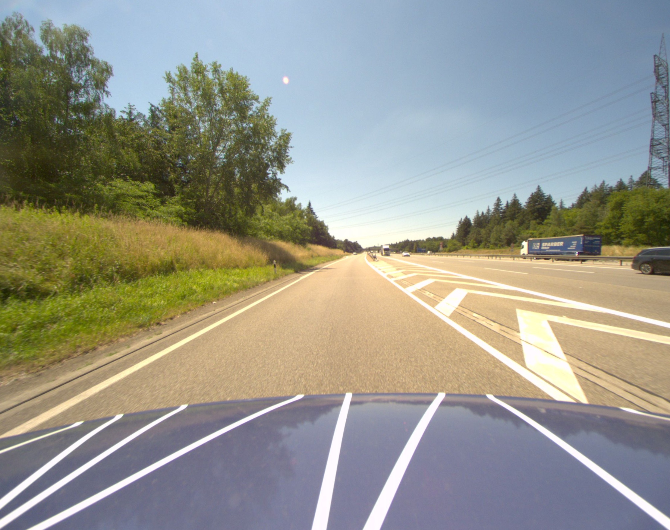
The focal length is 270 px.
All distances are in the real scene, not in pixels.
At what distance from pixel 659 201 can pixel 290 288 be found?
85773 millimetres

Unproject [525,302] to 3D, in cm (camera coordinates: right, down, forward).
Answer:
(630, 122, 876)

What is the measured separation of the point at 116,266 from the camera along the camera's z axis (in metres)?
8.26

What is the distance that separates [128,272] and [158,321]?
9.76 ft

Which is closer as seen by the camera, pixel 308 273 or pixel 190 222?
pixel 308 273

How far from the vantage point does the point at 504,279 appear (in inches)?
633

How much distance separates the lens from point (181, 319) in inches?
285

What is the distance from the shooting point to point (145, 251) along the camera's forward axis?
1001 cm

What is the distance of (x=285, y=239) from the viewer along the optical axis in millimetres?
46329

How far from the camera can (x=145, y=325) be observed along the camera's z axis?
6224mm

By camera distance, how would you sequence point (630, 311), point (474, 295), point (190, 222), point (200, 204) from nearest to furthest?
1. point (630, 311)
2. point (474, 295)
3. point (190, 222)
4. point (200, 204)

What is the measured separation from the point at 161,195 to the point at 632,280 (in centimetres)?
4122

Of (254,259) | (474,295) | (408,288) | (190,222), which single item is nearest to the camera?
(474,295)

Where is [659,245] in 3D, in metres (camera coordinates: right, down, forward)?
(66.93, -4.03, 52.85)

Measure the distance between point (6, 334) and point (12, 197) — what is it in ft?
75.1

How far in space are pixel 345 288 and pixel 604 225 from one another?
90.9 meters

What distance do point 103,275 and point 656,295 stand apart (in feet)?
57.6

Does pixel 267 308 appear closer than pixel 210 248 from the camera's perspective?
Yes

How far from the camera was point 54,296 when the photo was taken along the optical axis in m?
6.08

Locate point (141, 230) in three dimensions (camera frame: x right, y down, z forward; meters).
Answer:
(-8.03, -1.44, 11.84)

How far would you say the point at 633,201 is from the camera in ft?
196

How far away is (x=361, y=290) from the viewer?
12965mm
